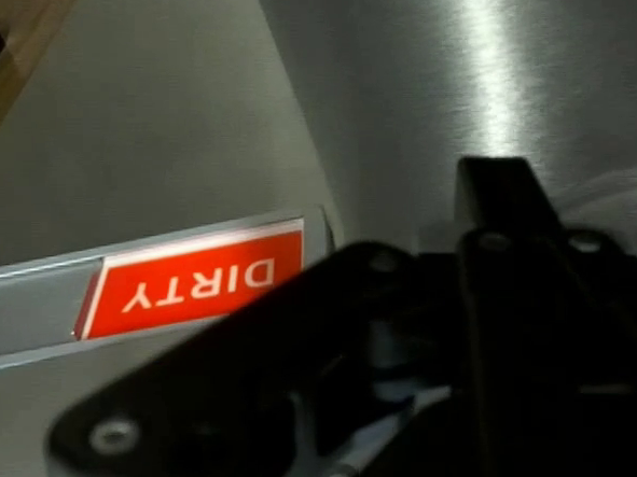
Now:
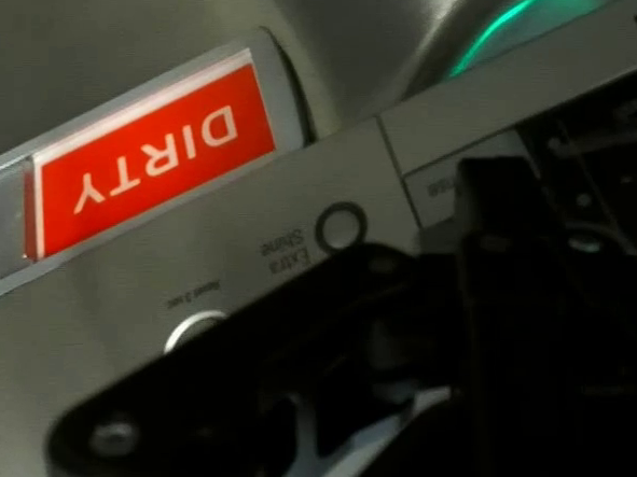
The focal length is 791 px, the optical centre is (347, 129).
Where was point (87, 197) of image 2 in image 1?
[137, 301]
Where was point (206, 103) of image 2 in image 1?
[256, 252]
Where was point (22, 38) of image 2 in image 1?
[126, 168]
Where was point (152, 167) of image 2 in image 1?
[197, 291]
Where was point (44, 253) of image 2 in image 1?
[88, 335]
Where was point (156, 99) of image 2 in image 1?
[218, 239]
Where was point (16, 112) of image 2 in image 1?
[102, 223]
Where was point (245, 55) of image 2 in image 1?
[298, 223]
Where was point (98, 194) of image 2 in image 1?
[146, 301]
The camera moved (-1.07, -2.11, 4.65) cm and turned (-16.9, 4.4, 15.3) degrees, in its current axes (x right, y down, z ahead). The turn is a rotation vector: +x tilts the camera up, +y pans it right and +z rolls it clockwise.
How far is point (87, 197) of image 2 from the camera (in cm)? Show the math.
Same point in image 1: (137, 301)
Lens distortion: small
Without the rotation = (137, 301) rotated by (16.9, -4.4, -15.3) degrees = (100, 126)
Shift in y = 126 - 197 = -71 px
Pixels from centre = 126 - 129 = -3 px
Depth = (focal length * move down - pixels from centre * move ahead) / shift = (791 * (-2.11) - (-3) * 4.65) / (-71) = (-1669.01 - (-13.95)) / (-71) = -1655.06 / (-71) = 23.3 cm
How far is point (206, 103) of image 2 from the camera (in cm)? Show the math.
Same point in image 1: (256, 252)
Lens distortion: small
Without the rotation = (256, 252) rotated by (16.9, -4.4, -15.3) degrees = (200, 48)
Shift in y = 48 - 103 = -55 px
Pixels from centre = 48 - 129 = -81 px
Depth = (focal length * move down - pixels from centre * move ahead) / shift = (791 * (-2.11) - (-81) * 4.65) / (-55) = (-1669.01 - (-376.65)) / (-55) = -1292.36 / (-55) = 23.5 cm
